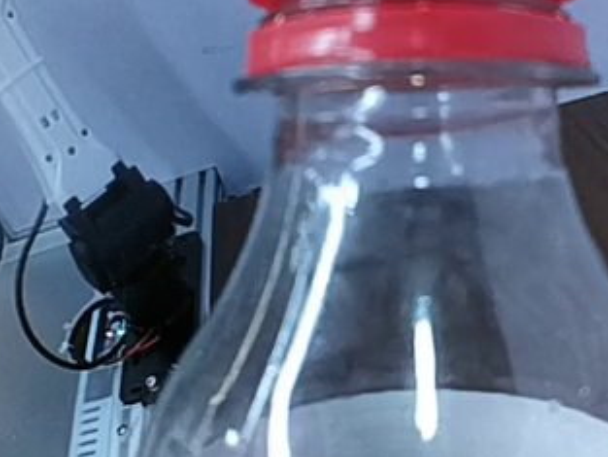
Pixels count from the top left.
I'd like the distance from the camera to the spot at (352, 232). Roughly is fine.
About 6 cm
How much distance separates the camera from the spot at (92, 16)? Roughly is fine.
About 62 cm
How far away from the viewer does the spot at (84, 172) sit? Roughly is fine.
About 48 cm
